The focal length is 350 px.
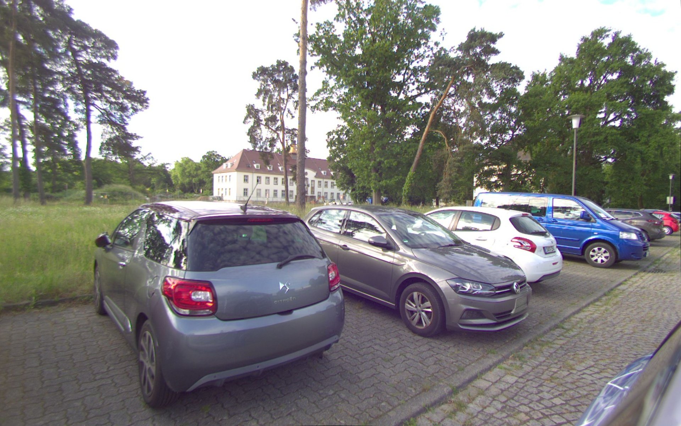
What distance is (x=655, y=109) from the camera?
4614cm

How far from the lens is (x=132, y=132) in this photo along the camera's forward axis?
40.7 meters

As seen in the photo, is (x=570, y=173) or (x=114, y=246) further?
(x=570, y=173)

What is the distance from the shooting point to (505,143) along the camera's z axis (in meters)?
48.4

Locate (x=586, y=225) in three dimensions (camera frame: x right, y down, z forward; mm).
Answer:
(6983, 434, 9811)

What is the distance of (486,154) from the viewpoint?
44269mm

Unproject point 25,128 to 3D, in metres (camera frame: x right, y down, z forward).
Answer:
(-36.30, -9.03, 41.13)

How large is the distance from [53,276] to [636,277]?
1160 centimetres

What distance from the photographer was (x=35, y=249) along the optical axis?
640 cm

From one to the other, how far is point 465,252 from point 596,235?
7659 mm

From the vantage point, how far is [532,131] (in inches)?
1807

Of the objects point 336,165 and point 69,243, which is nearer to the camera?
point 69,243

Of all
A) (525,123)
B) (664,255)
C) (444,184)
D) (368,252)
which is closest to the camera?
(368,252)

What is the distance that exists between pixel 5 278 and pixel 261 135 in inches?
1960

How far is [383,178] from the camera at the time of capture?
43.3 metres

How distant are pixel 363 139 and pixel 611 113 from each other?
33.5 meters

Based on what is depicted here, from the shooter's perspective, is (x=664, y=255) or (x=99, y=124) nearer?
(x=664, y=255)

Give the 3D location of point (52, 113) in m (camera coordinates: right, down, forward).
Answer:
(-31.29, -10.17, 38.85)

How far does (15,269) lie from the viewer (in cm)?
522

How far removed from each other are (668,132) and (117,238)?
203 feet

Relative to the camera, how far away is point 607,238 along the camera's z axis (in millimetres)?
9746

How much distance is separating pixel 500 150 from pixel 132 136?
43737 millimetres

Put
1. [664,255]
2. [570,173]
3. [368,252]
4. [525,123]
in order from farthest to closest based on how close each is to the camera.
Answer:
1. [525,123]
2. [570,173]
3. [664,255]
4. [368,252]
